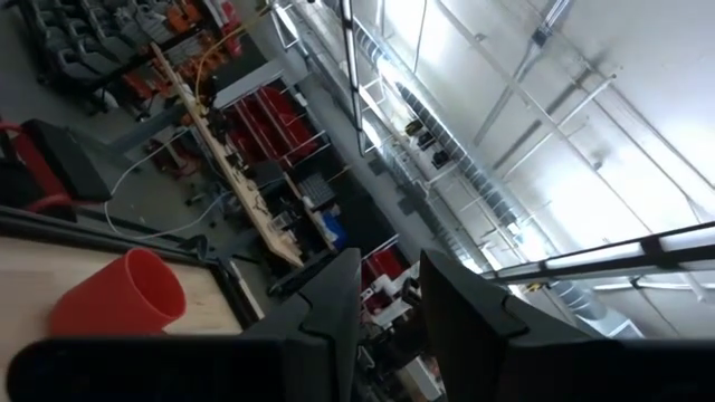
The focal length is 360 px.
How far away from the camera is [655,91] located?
1947 millimetres

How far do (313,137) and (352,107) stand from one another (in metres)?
0.679

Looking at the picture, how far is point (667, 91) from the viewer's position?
6.210ft

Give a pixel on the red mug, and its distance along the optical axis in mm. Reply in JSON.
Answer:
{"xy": [117, 296], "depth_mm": 334}

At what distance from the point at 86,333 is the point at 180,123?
337.1 centimetres

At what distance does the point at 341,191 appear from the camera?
439.4cm

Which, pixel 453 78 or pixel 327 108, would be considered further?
pixel 327 108

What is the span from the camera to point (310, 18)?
4562mm

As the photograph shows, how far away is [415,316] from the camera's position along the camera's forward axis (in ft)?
2.355

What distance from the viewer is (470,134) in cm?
373.2

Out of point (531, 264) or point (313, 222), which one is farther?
point (313, 222)

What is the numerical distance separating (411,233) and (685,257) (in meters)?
3.077

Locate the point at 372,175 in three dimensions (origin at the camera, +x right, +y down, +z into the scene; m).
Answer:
(0.161, -0.363, 4.642)

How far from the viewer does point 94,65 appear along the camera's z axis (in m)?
2.375

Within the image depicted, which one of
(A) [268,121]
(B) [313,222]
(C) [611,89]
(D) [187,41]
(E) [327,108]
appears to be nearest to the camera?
(C) [611,89]

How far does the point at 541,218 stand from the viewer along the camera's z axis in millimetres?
3506

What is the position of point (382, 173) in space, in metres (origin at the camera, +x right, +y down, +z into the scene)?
(0.292, -0.395, 4.690)

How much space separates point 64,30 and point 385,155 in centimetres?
334.7
